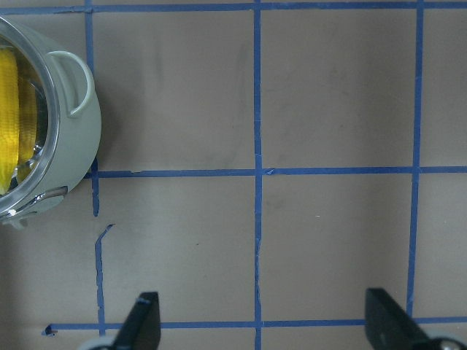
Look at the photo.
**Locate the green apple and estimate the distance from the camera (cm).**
Not in the image.

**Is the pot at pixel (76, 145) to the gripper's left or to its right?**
left

